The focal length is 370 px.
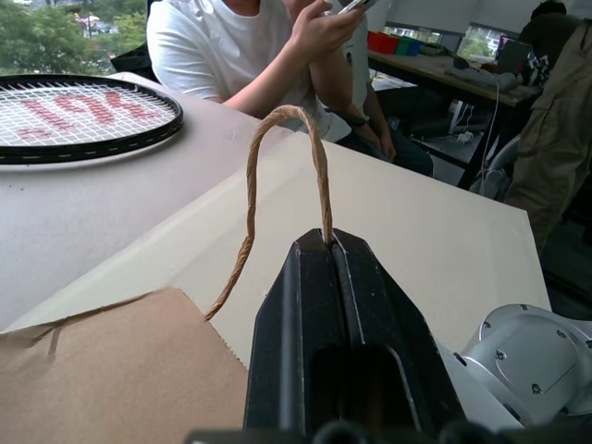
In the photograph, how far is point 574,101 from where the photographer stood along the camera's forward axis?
1099mm

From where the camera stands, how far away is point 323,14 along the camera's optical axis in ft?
2.12

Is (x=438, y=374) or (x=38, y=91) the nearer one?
(x=438, y=374)

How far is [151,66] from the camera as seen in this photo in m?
0.73

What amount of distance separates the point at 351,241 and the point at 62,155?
0.38 m

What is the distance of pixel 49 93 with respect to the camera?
472mm

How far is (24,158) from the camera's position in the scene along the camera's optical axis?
0.34 meters

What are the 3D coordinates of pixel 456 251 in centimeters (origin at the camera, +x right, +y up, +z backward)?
(17.4, -3.0, -39.1)

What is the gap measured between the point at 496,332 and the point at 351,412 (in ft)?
0.59

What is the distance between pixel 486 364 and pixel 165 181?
334 mm

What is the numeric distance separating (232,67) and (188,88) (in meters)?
0.11

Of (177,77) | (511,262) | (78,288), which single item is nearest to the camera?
(78,288)

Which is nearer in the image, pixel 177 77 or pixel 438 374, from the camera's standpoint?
pixel 438 374

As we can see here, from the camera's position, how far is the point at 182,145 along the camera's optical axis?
46.5 cm

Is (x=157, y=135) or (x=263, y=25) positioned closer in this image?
(x=157, y=135)

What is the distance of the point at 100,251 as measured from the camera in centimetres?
28.9

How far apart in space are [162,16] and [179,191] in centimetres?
50.9

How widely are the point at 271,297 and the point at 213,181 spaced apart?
35.4cm

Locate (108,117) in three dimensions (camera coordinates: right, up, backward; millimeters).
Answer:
(-236, 134, -457)

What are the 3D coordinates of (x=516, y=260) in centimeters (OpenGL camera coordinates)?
(24.4, -4.1, -39.8)

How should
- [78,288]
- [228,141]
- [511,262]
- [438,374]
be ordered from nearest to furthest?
1. [438,374]
2. [78,288]
3. [511,262]
4. [228,141]

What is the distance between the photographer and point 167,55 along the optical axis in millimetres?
695

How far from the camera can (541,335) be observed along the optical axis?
20.1 cm
